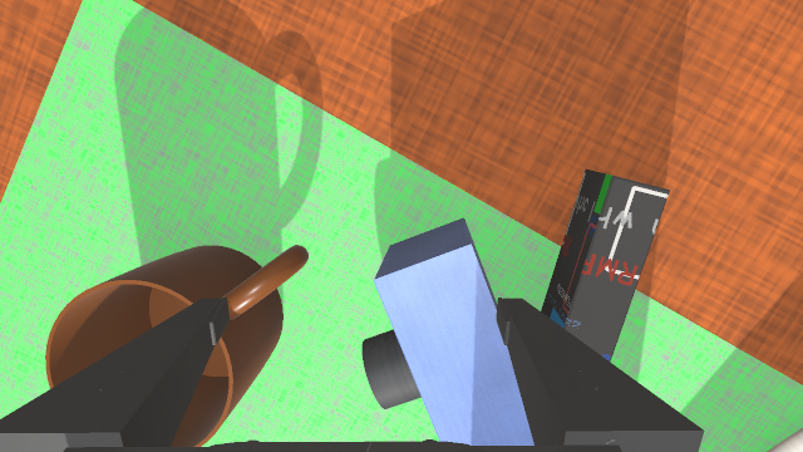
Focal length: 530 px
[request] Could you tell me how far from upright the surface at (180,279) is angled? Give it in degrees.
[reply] 0°
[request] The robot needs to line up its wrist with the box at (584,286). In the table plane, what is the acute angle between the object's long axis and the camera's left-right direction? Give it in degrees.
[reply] 76°
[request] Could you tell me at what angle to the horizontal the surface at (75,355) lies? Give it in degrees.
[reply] 90°
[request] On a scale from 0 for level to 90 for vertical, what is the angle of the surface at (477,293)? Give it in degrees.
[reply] 0°
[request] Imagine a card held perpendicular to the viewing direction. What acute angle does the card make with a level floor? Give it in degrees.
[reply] 11°
